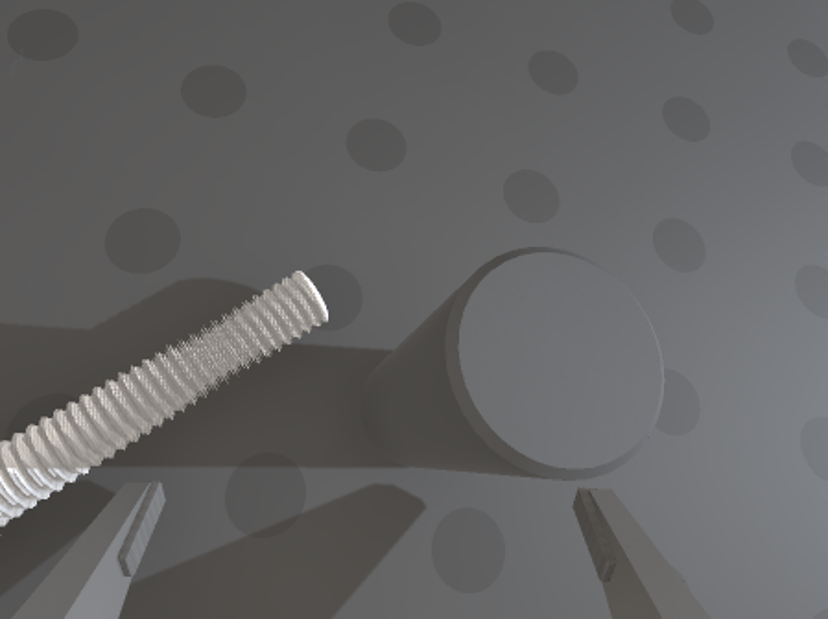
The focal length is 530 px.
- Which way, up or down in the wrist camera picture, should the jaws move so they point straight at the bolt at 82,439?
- up
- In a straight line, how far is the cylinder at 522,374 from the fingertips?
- about 0.071 metres
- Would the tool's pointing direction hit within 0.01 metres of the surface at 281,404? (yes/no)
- no
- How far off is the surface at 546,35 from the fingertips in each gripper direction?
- 0.066 metres to the right; 0.087 metres up; 0.136 metres forward
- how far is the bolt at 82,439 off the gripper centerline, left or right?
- 0.062 metres to the left
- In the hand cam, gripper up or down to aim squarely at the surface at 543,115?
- up
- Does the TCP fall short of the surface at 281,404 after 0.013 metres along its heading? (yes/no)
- yes
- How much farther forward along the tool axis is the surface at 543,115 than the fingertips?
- about 0.108 metres
